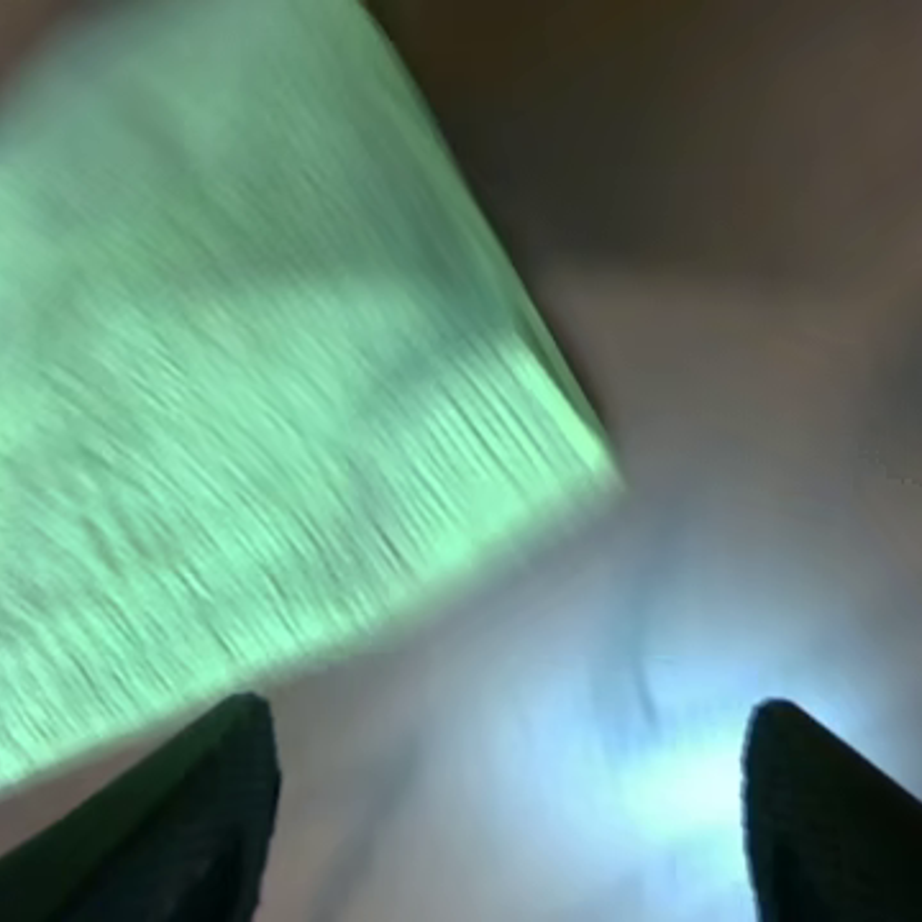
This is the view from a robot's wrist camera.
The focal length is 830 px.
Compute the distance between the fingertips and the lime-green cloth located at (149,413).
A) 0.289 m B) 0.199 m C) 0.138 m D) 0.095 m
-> C
